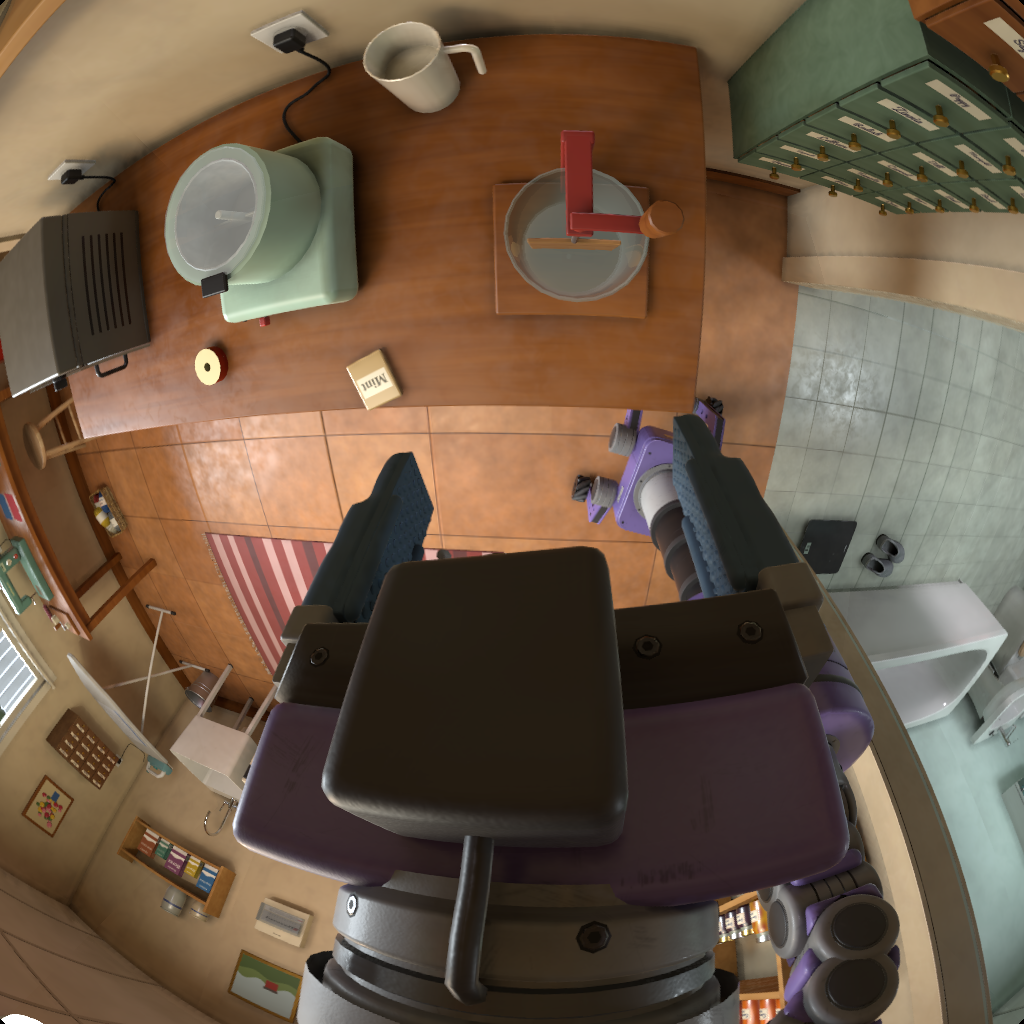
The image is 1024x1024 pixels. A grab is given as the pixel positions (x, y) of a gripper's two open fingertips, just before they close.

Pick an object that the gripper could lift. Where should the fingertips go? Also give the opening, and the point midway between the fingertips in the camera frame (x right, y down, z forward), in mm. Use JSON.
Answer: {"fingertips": [[201, 295], [218, 251]], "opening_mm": 65, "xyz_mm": [-394, -310, 409]}

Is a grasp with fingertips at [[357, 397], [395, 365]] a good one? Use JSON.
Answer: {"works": true}

